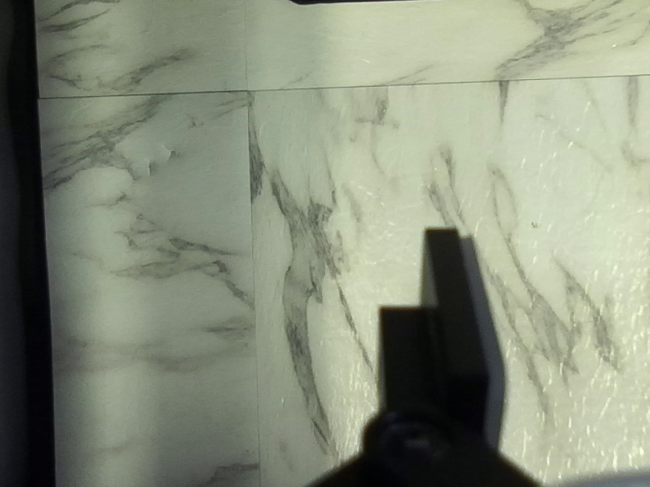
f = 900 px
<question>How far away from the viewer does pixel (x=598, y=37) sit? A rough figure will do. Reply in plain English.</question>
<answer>Depth: 60 cm.</answer>
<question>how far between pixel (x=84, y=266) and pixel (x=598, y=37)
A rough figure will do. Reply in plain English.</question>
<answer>~40 cm</answer>
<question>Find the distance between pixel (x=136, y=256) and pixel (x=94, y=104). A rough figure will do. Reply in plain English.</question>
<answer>Straight line: 11 cm.</answer>
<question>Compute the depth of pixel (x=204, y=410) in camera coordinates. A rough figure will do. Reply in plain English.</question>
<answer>66 cm, roughly.</answer>
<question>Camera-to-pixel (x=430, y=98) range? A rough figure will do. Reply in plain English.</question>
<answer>Looks like 62 cm.</answer>
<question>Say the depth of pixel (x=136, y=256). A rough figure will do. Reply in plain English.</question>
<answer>I'd estimate 66 cm.</answer>
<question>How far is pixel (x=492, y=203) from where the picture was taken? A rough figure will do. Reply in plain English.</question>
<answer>Close to 62 cm.</answer>
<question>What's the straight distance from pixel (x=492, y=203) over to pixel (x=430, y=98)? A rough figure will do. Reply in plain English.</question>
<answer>roughly 8 cm</answer>
